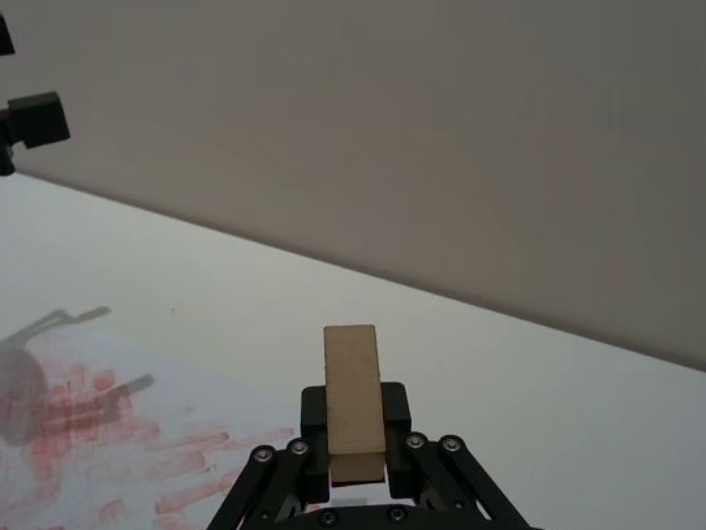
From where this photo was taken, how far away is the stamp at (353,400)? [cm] 15.6
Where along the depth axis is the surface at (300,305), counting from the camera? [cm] 40.9
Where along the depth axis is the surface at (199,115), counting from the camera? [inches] 17.4
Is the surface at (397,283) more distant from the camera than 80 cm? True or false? False.
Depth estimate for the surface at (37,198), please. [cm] 52.2
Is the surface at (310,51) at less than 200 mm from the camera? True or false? False.
